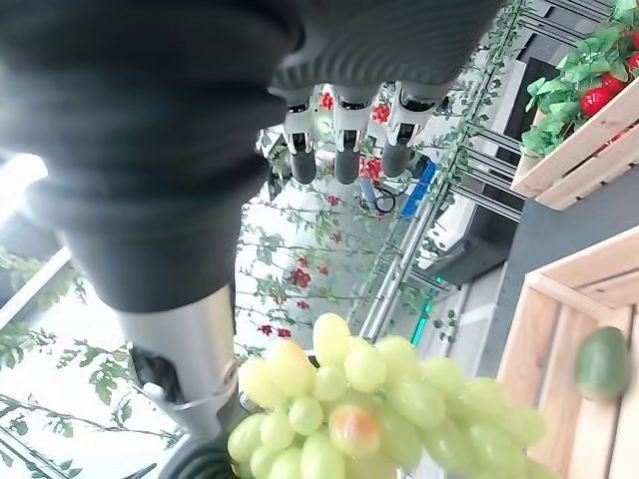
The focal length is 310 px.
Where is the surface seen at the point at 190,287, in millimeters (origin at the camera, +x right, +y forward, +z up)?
(-25, 68, -7)

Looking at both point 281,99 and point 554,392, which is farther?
point 554,392

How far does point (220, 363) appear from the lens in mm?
83

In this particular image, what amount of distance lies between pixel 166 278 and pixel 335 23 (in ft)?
0.210

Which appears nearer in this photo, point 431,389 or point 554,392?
point 431,389

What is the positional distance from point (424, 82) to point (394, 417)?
142mm

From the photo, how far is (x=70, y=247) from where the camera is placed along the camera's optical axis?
60 mm

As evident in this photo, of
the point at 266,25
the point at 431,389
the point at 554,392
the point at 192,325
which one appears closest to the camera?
the point at 266,25

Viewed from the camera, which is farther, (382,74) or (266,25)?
(382,74)

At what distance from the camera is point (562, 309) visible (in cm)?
51.0

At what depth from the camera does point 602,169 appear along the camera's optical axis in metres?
0.673

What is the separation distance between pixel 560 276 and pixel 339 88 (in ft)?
1.759

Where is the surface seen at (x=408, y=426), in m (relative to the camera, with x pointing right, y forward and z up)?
(0.050, 0.152, -0.083)

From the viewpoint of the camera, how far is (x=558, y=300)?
515 millimetres

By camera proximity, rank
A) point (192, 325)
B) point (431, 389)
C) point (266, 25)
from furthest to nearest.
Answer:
point (431, 389) > point (192, 325) > point (266, 25)

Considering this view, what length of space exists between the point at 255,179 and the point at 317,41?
0.115ft

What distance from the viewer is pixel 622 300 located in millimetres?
467

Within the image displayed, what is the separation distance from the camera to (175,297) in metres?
0.068

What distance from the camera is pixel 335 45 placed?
2.84 inches

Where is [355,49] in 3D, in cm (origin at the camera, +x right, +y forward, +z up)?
(1.2, 7.4, 4.8)

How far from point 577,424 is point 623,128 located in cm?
55.0

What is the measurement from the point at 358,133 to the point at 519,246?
3.267 ft

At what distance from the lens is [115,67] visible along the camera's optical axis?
43 millimetres
